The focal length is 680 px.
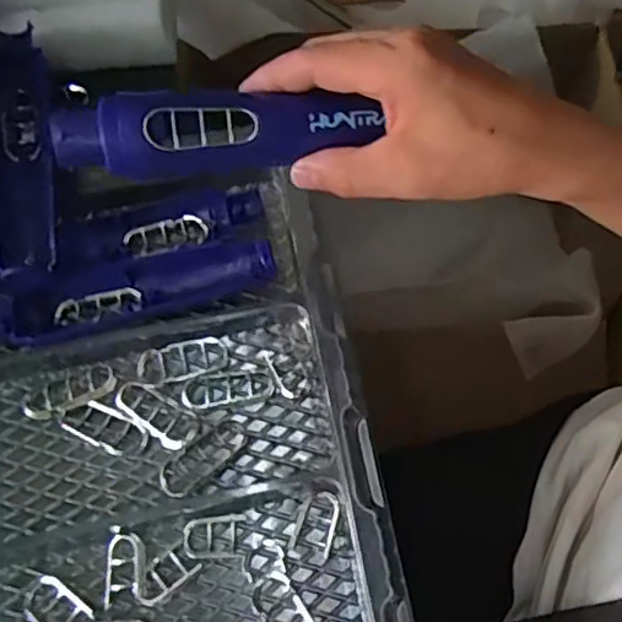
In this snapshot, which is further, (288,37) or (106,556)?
(288,37)

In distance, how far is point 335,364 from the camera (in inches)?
15.45

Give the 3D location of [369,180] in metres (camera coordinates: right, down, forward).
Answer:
(0.029, -0.062, 0.324)

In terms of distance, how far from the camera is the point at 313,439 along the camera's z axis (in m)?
0.397

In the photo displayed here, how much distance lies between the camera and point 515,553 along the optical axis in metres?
0.461

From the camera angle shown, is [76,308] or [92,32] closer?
[76,308]

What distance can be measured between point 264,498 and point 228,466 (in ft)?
0.091

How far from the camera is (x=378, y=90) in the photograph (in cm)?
31.0

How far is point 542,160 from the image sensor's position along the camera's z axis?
302 mm

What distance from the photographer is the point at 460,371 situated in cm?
91.3

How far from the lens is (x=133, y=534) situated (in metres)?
0.375

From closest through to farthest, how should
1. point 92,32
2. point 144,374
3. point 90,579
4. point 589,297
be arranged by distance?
point 90,579 < point 144,374 < point 92,32 < point 589,297

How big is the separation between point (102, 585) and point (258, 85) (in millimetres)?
269

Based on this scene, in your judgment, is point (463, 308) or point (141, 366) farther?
point (463, 308)

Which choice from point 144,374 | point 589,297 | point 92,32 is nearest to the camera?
point 144,374

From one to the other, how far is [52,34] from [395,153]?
0.312 metres

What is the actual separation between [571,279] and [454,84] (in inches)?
25.47

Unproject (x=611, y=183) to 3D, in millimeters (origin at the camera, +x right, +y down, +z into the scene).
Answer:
(147, -63, 318)

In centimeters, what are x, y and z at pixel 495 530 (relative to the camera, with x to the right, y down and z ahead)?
(12.9, 15.3, 46.1)

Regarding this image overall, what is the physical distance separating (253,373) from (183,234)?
4.20 inches

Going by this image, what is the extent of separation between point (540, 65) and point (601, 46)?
0.079 meters

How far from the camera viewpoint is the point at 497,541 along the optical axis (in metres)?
0.457

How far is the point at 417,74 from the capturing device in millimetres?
295
